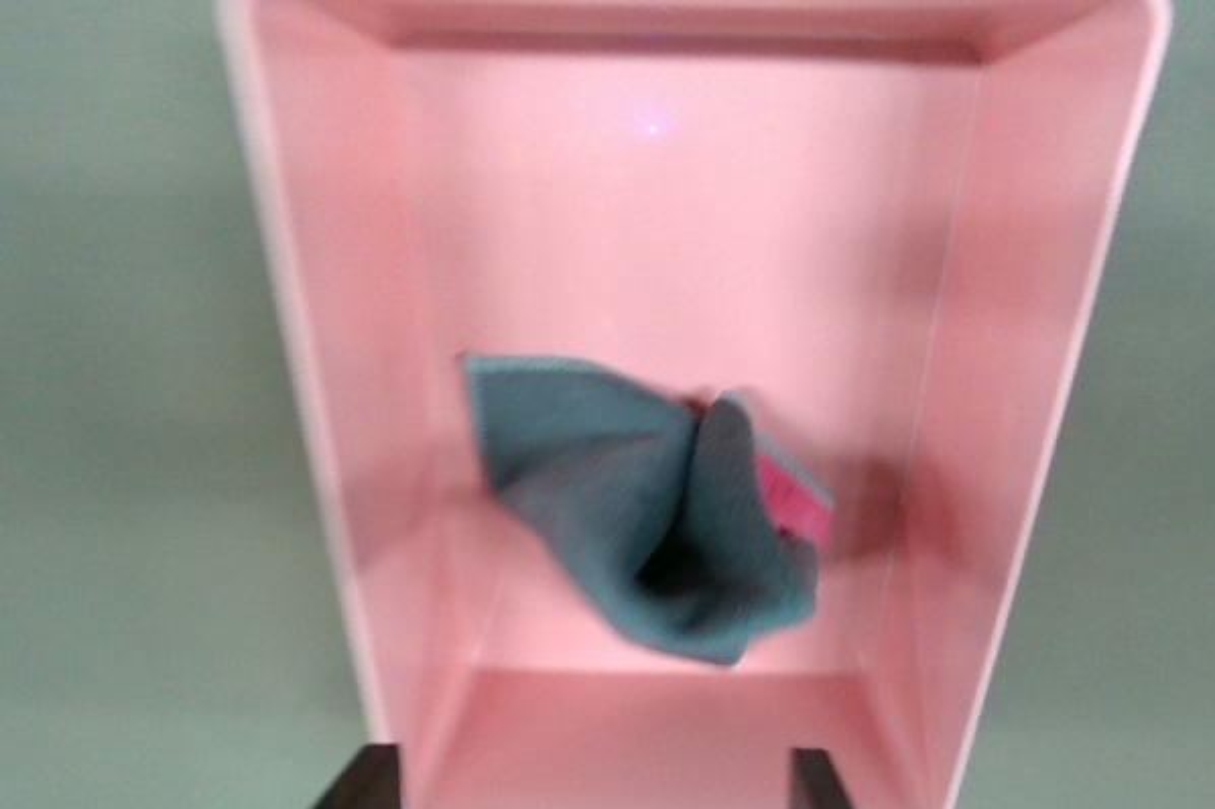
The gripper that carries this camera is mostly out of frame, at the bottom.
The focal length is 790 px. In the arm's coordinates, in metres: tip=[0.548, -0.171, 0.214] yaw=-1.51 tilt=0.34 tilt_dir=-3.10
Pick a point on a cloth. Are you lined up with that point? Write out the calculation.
Cloth: at (647, 521)
Where the gripper would land: (628, 423)
Offset right in the picture ≈ 0.008 m
Offset up in the picture ≈ -0.026 m
Picture right, in the arm's axes = (cos(yaw), sin(yaw)) = (cos(-1.51), sin(-1.51)) = (0.061, -0.998)
Picture up, in the arm's axes = (-sin(yaw), cos(yaw)) = (0.998, 0.061)
Move = offset right · picture right + offset up · picture up = 0.008 · (0.061, -0.998) + (-0.026) · (0.998, 0.061) = (-0.025, -0.010) m
Goal = tip + move = (0.548, -0.171) + (-0.025, -0.010) = (0.523, -0.181) m
Distance to move = √((-0.025)² + (-0.010)²) = 0.027 m
Lined up (within 0.02 m)? 0.027 ≥ 0.02, so no
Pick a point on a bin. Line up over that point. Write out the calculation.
Bin: at (317, 407)
Where the gripper would land: (628, 423)
Offset right in the picture ≈ -0.098 m
Offset up in the picture ≈ 0.039 m
Picture right, in the arm's axes = (cos(yaw), sin(yaw)) = (cos(-1.51), sin(-1.51)) = (0.061, -0.998)
Picture up, in the arm's axes = (-sin(yaw), cos(yaw)) = (0.998, 0.061)
Move = offset right · picture right + offset up · picture up = -0.098 · (0.061, -0.998) + 0.039 · (0.998, 0.061) = (0.033, 0.100) m
Goal = tip + move = (0.548, -0.171) + (0.033, 0.100) = (0.581, -0.071) m
Distance to move = √(0.033² + 0.100²) = 0.105 m
Lined up before moving (within 0.02 m)? 0.105 ≥ 0.02, so no
